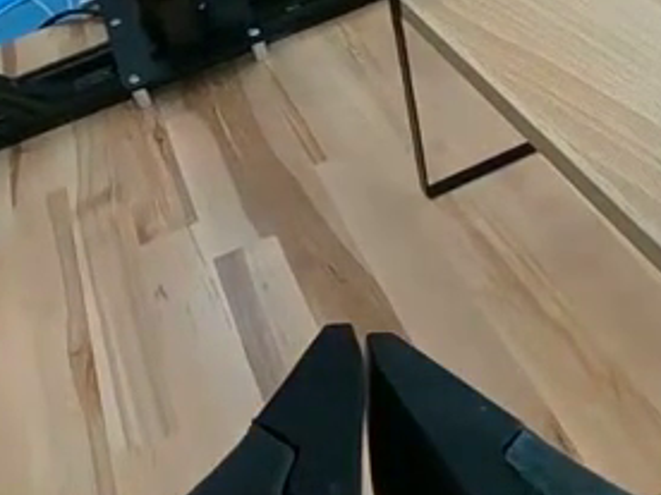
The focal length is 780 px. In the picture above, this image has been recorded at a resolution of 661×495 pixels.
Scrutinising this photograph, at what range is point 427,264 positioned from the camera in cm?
47.0

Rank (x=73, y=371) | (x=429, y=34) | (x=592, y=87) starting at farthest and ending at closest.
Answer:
(x=73, y=371) > (x=429, y=34) > (x=592, y=87)

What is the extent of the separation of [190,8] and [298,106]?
0.130 meters

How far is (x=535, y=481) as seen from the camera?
0.065 metres

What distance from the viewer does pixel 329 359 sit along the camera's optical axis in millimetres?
93

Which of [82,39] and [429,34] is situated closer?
[429,34]

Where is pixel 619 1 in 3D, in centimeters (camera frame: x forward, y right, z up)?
(35.7, 13.2, 11.4)

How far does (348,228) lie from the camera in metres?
0.504

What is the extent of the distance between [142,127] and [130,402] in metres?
0.262

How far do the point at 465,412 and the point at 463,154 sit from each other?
46.2 cm

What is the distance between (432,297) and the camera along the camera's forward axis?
17.86 inches

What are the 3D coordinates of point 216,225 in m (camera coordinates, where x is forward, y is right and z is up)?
(0.530, -0.078, 0.015)

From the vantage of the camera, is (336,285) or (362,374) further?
(336,285)

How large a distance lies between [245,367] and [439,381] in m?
0.368

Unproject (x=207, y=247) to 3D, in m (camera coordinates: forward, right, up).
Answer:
(0.518, -0.083, 0.000)

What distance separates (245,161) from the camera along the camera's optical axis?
570 mm

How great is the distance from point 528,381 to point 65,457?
0.835 feet

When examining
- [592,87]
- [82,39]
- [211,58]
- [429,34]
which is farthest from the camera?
[82,39]

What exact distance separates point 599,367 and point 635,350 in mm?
21

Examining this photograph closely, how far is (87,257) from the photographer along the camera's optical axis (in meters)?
0.536

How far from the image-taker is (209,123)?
612mm

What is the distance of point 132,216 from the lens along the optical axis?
55.4 cm

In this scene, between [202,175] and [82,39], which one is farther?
[82,39]
